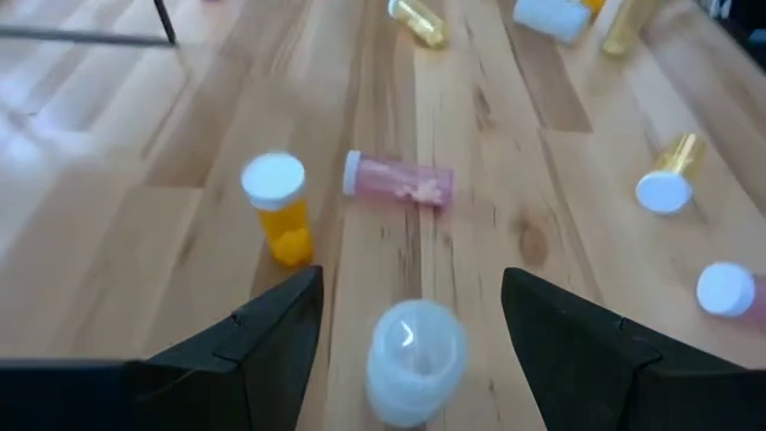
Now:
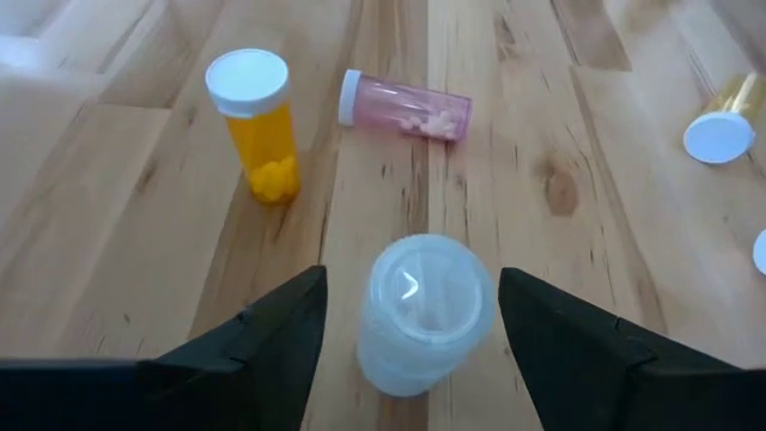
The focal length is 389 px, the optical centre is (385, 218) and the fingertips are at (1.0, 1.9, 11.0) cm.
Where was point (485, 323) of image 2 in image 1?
[462, 365]
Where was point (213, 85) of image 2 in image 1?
[247, 186]
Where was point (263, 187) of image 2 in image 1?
[283, 254]
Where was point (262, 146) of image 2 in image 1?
[284, 227]
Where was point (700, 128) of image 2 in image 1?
[648, 184]
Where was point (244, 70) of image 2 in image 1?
[270, 175]
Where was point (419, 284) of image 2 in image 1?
[414, 335]
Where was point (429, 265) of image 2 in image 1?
[421, 319]
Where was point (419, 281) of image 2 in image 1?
[414, 333]
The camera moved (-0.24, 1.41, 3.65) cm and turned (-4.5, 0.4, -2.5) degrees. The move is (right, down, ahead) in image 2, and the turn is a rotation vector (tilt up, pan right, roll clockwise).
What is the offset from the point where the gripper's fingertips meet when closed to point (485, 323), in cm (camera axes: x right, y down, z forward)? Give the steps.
In image 1: (462, 365)
Lens distortion: small
With the camera's turn undone = (462, 365) rotated by (4.5, -0.4, 2.5) degrees = (452, 334)
Disparity in x = 452 - 485 = -33 px
Pixels from centre = 452 - 385 = 67 px
Depth = (focal length * move right - pixels from centre * move ahead) / disparity = (389 * (-0.24) - 67 * 3.65) / (-33) = (-93.36 - 244.55) / (-33) = -337.91 / (-33) = 10.2 cm
Right of the camera = (x - centre x) * depth / focal length = (485 - 385) * 10.2 / 389 = 2.6 cm
Down from the camera = (y - centre y) * depth / focal length = (323 - 218) * 10.2 / 389 = 2.8 cm
From the fingertips = (right, down, depth) - fingertips = (2.6, 2.8, 10.2) - (1.0, 1.9, 11.0) = (1.6, 0.9, -0.8) cm
Between the fingers? yes
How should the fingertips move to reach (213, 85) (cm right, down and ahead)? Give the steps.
In image 1: (247, 186)
Lens distortion: small
With the camera's turn undone = (247, 186) rotated by (4.5, -0.4, 2.5) degrees = (245, 149)
Disparity in y = 149 - 85 = 64 px
Pixels from centre = 149 - 218 = -69 px
Depth = (focal length * move down - pixels from centre * move ahead) / disparity = (389 * 1.41 - (-69) * 3.65) / 64 = (548.49 - (-251.85)) / 64 = 800.34 / 64 = 12.5 cm
Right of the camera = (x - centre x) * depth / focal length = (213 - 385) * 12.5 / 389 = -5.5 cm
Down from the camera = (y - centre y) * depth / focal length = (85 - 218) * 12.5 / 389 = -4.3 cm
From the fingertips = (right, down, depth) - fingertips = (-5.5, -4.3, 12.5) - (1.0, 1.9, 11.0) = (-6.5, -6.2, 1.5) cm
Between the fingers? no
